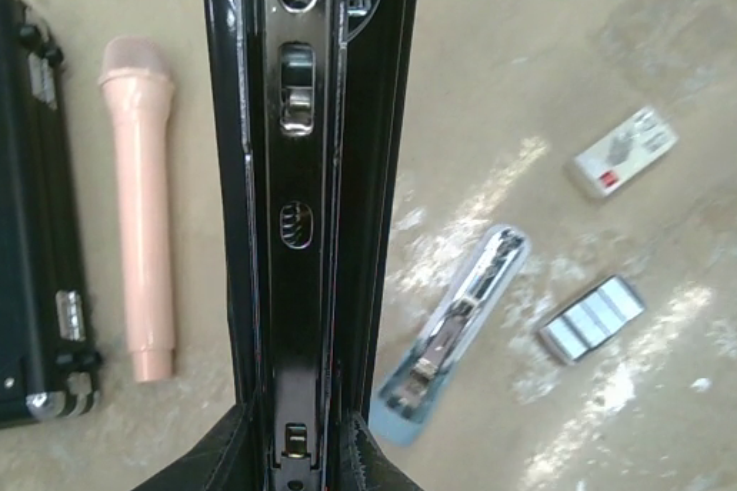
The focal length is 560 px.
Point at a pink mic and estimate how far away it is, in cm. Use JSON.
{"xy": [136, 82], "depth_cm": 36.3}
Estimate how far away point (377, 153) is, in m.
0.104
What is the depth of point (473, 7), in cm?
37.8
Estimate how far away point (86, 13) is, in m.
0.424
